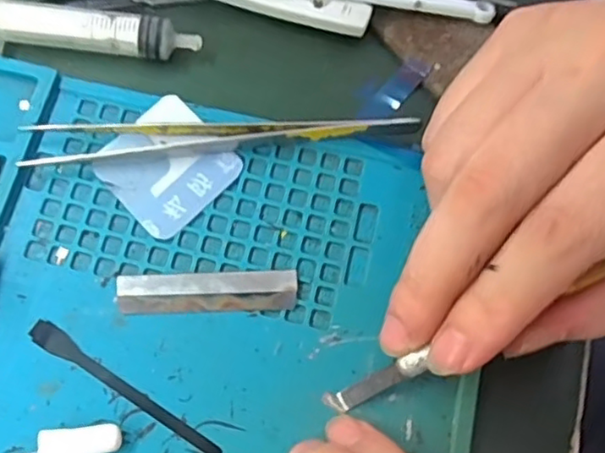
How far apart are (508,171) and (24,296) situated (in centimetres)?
14.5

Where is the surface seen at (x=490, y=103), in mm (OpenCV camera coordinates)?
(49, -32, 179)

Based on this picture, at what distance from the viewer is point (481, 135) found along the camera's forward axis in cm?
17.6

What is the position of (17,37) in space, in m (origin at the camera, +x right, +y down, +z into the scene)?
(-0.102, -0.067, 0.221)

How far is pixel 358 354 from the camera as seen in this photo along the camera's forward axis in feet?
0.634

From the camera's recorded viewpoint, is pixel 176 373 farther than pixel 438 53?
No

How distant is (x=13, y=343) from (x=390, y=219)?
12.9 cm

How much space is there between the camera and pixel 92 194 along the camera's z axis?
20.6cm

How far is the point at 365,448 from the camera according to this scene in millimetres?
168

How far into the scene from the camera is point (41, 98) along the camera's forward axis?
21.5 cm

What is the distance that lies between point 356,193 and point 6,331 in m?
0.123

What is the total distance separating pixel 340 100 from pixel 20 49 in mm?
118

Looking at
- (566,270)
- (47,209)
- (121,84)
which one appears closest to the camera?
(566,270)

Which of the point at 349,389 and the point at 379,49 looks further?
the point at 379,49

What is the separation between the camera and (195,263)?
200mm

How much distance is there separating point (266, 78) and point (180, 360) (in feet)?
0.360

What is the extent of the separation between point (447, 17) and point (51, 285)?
6.71 inches

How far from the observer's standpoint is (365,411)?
186mm

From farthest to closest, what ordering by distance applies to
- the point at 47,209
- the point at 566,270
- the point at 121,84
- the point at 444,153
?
the point at 121,84, the point at 47,209, the point at 444,153, the point at 566,270

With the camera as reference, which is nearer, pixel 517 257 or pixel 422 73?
pixel 517 257

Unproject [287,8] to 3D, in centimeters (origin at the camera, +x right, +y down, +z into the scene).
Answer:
(-0.7, -7.7, 23.6)

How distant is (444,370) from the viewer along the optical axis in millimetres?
173

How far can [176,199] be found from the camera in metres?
0.208
